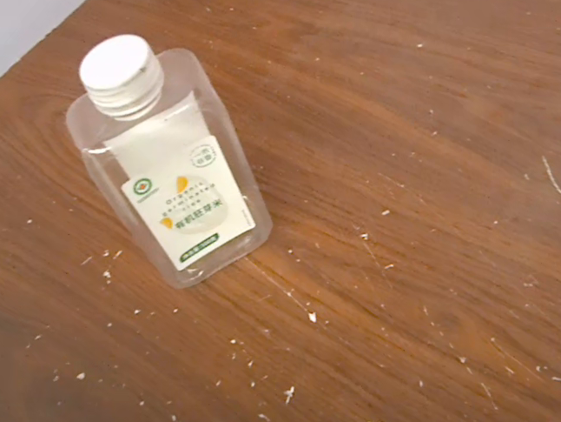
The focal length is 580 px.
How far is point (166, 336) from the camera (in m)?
0.40
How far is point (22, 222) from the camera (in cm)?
48.9
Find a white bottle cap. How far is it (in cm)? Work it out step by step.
Position in the image: (121, 71)
Edges: (104, 40), (141, 112)
Size in the image = sqrt((141 - 104)^2 + (112 - 40)^2) = 81 px
Physical size: about 4.3 cm
Depth = focal length * physical size / size in the image = 580 * 4.3 / 81 = 30.8 cm
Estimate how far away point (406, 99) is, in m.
0.48
